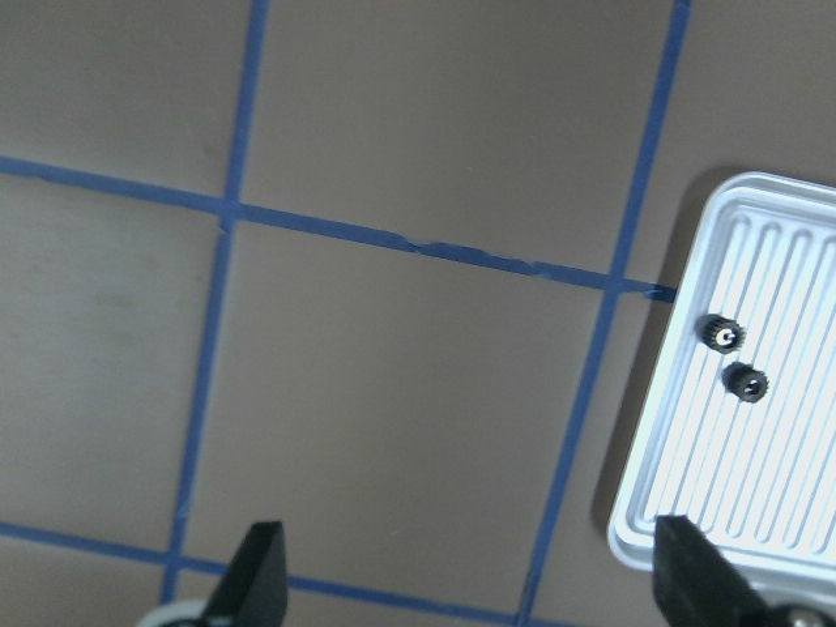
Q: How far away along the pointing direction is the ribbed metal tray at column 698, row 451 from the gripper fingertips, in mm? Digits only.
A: 229
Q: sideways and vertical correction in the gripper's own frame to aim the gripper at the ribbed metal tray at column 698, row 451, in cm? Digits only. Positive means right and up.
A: 16.7, -5.7
